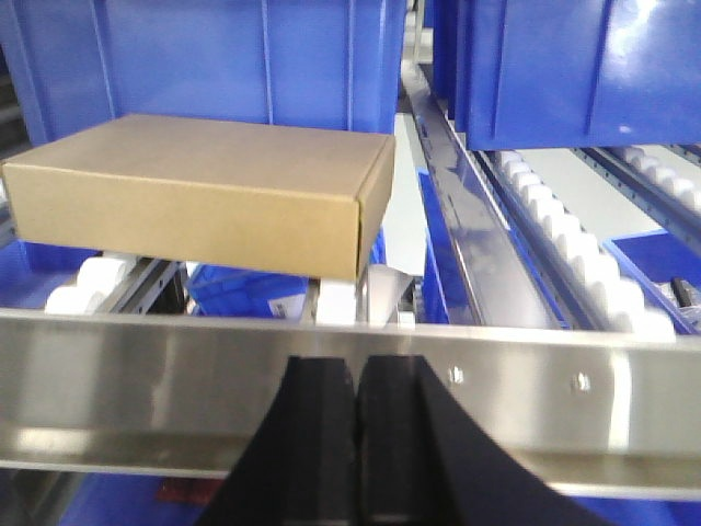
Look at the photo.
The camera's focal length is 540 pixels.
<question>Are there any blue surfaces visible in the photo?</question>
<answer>Yes, there are blue surfaces visible in the photo.</answer>
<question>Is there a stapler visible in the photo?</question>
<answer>No, there is no stapler visible in the photo.</answer>
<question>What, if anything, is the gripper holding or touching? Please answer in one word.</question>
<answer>Nothing</answer>
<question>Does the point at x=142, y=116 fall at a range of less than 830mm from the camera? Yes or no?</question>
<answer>yes</answer>
